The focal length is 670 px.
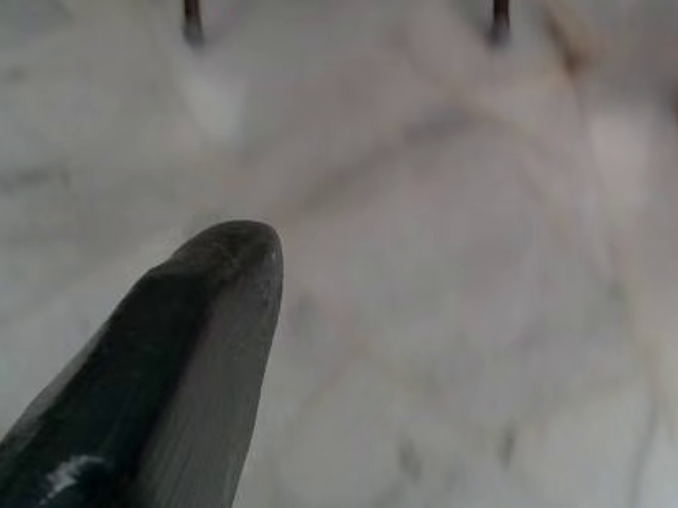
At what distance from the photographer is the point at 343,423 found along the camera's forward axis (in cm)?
69.9

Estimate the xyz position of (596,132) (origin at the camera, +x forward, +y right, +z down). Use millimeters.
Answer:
(778, 311, -147)

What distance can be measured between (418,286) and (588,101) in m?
0.316

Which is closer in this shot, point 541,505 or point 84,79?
point 541,505

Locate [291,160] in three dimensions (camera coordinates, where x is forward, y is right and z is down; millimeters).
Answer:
(832, -59, -117)

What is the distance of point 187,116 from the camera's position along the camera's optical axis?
2.870ft

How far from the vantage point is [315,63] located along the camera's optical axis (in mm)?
865

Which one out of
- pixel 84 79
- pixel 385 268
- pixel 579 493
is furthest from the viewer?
pixel 84 79

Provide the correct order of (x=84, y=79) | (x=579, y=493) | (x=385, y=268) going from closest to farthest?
(x=579, y=493) < (x=385, y=268) < (x=84, y=79)

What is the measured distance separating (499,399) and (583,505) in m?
0.121

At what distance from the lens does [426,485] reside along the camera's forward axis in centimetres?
66.4

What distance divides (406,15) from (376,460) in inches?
21.70

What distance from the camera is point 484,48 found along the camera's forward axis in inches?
32.65

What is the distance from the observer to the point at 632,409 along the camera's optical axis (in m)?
0.653

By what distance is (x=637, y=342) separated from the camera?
675mm

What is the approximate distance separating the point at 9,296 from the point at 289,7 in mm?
509

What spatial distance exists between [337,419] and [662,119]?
1.706 feet

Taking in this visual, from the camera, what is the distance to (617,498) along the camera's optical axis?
24.77 inches

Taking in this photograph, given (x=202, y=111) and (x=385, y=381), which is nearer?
(x=385, y=381)

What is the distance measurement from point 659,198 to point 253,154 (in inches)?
19.40

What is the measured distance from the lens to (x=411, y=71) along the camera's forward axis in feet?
2.751

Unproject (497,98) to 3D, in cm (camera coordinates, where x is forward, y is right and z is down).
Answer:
(80.8, 19.6, -19.5)

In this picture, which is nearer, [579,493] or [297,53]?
[579,493]
